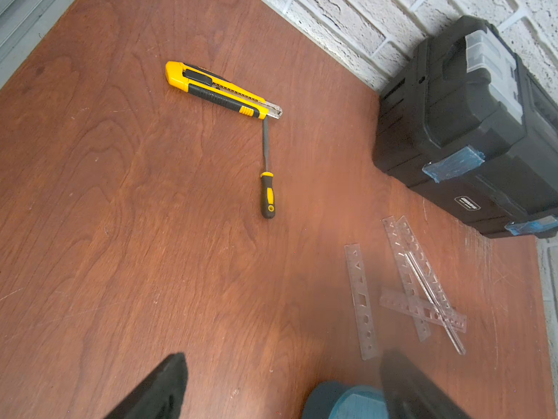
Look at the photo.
State the distance between the gripper fingertips and the black toolbox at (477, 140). In cm, please. -> 41.4 centimetres
State the distance between the gripper fingertips and the small screwdriver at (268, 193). In cm, please. -> 24.9 centimetres
State the distance between the gripper fingertips and the yellow utility knife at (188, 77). In cm, please. -> 33.2 centimetres
